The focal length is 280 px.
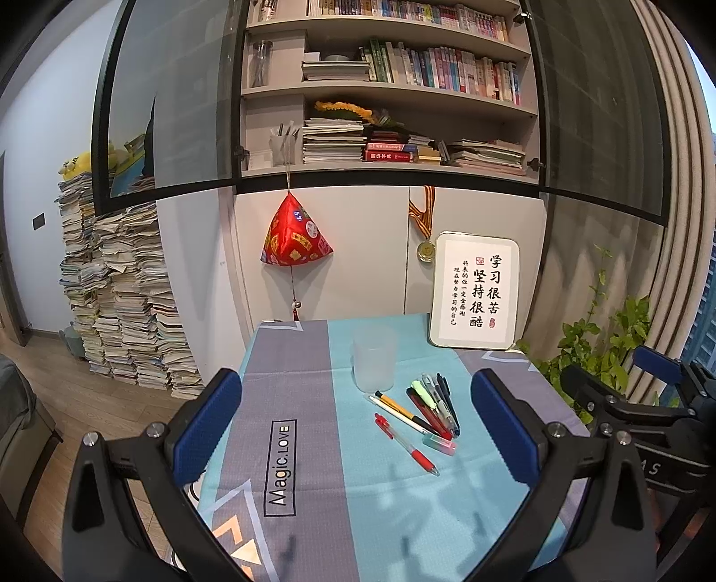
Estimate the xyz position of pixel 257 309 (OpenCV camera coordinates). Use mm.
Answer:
(-343, 56, 876)

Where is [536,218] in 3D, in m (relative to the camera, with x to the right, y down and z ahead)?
(0.637, -0.267, 0.817)

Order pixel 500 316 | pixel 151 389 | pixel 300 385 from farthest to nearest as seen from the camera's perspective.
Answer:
1. pixel 151 389
2. pixel 500 316
3. pixel 300 385

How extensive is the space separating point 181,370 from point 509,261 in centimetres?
125.2

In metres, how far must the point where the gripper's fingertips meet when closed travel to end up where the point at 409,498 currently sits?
0.259

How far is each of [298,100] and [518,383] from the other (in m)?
0.956

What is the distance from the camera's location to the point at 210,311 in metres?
0.796

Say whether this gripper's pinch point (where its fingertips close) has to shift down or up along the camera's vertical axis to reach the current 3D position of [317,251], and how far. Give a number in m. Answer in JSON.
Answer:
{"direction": "up", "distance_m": 0.146}

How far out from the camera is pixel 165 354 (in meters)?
0.949

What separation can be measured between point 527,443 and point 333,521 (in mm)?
287

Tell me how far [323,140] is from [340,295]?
49.2 centimetres

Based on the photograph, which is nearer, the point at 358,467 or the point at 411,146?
the point at 358,467

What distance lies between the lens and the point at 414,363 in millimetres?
512

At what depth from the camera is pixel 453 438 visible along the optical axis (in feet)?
1.133

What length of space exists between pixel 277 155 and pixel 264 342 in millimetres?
542

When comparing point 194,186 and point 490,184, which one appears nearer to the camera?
point 194,186

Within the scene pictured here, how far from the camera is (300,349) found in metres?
0.556

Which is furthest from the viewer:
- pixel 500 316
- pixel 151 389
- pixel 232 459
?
pixel 151 389

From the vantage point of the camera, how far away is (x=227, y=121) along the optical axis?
0.614 m

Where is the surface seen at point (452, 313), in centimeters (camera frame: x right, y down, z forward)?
(19.5, 4.4, 55.3)

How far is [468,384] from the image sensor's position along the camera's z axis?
44.7 cm

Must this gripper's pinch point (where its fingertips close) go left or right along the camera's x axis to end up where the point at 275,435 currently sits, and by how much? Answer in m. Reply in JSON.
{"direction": "left", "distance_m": 0.123}

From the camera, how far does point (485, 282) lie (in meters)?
0.540

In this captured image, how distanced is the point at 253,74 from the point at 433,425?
1.041 metres

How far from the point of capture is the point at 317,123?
741 mm

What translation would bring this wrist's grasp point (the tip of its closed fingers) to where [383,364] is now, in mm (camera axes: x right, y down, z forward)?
(37, 79, 292)

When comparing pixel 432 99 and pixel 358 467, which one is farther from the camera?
pixel 432 99
